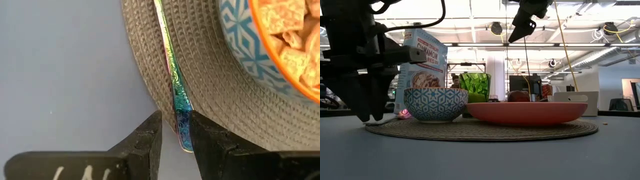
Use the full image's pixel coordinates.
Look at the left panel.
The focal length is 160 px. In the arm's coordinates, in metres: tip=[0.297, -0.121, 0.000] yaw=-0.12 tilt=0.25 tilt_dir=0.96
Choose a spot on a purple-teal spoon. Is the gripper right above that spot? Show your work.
Purple-teal spoon: pixel (172, 75)
Where the gripper would land: (175, 118)
Error right in the image ≈ -0.003 m
Error up in the image ≈ 0.030 m
Image right, in the arm's axes = (cos(yaw), sin(yaw)) = (cos(-0.12), sin(-0.12)) = (0.993, -0.120)
Image up, in the arm's axes = (-sin(yaw), cos(yaw)) = (0.120, 0.993)
Move = error right × image right + error up × image up = -0.003 × (0.993, -0.120) + 0.030 × (0.120, 0.993) = (0.001, 0.030) m
Target = tip + move = (0.297, -0.121) + (0.001, 0.030) = (0.298, -0.091) m
Length of the move = √(0.001² + 0.030²) = 0.030 m
Lined up (within 0.02 m)? 0.030 ≥ 0.02, so no
